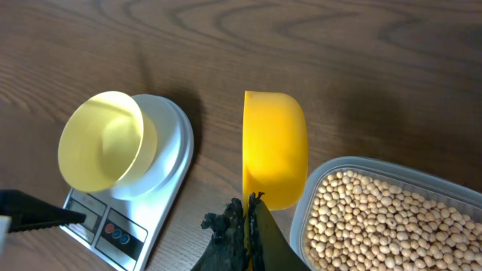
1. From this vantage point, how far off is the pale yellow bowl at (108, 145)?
324 mm.
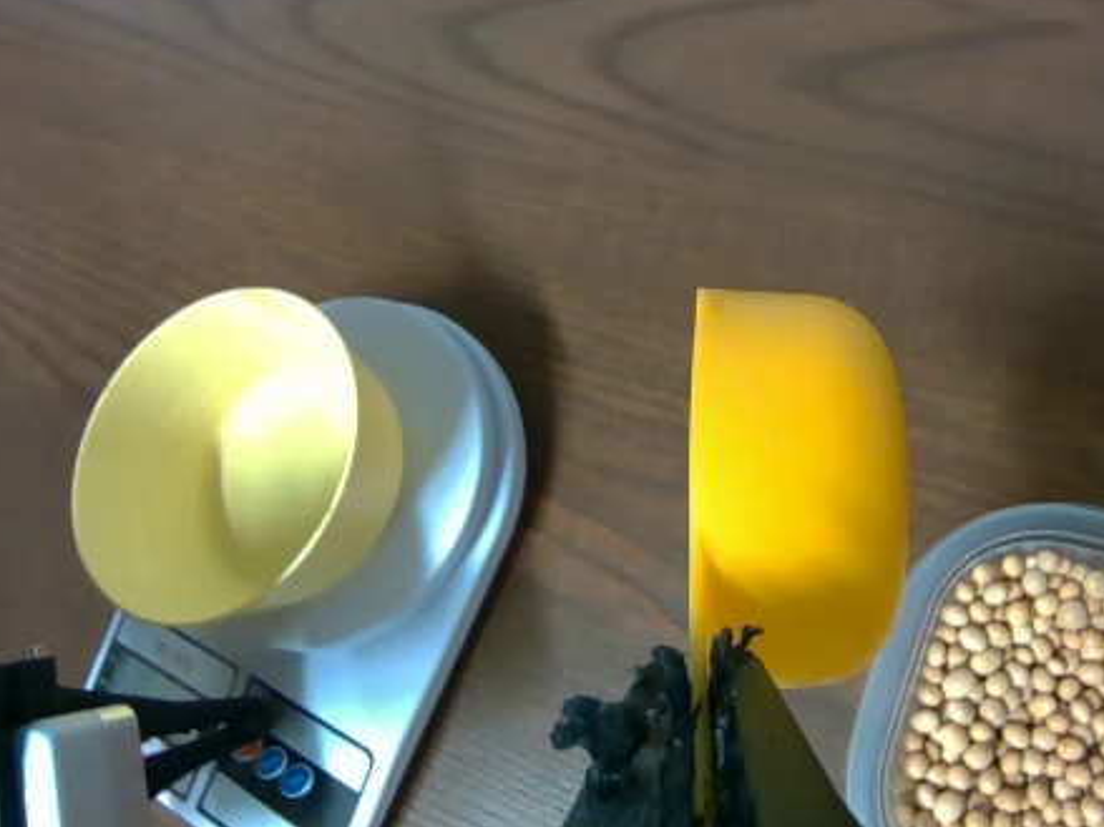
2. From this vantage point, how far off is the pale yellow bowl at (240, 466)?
324 mm.
